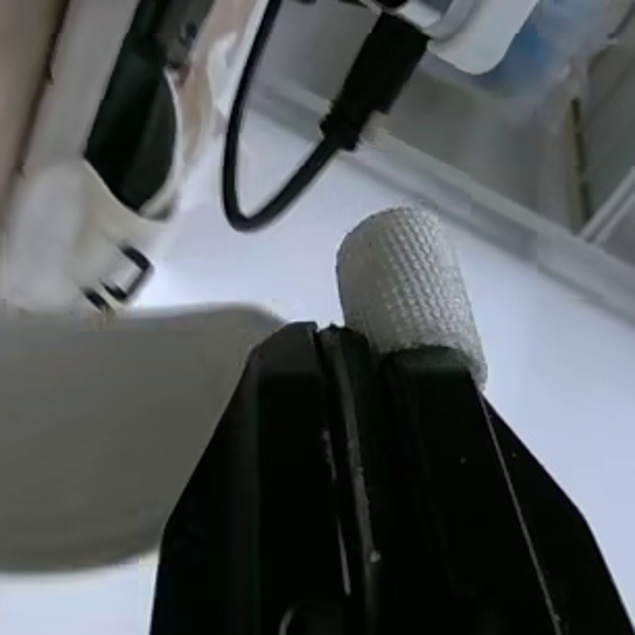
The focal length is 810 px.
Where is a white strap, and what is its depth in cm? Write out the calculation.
Location: (413, 285)
Endpoints: (346, 324), (466, 291)
Span in the image = √((466 - 346)² + (324 - 291)²) = 124 px
Real span ≈ 1.4 cm
Depth = focal length × real span / span in the image = 810 × 1.4 / 124 = 9.1 cm
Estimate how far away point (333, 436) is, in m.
0.070
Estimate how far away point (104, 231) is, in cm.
36.1
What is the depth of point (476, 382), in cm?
8.0
